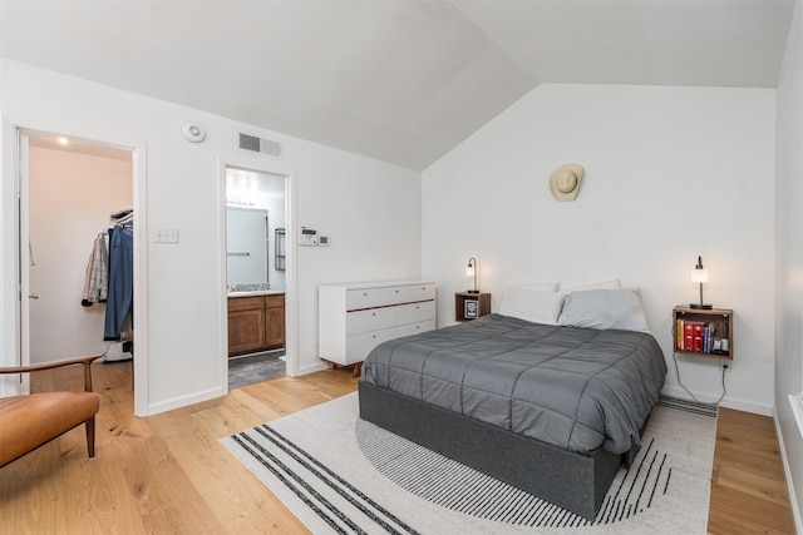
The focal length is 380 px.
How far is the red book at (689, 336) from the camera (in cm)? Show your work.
Edges: (688, 321), (688, 351)
Real size ≈ 23.4 cm
Size in pixels = 351 - 321 = 30 px
Depth = focal length * real size / size in pixels = 380 * 23.4 / 30 = 296.4 cm
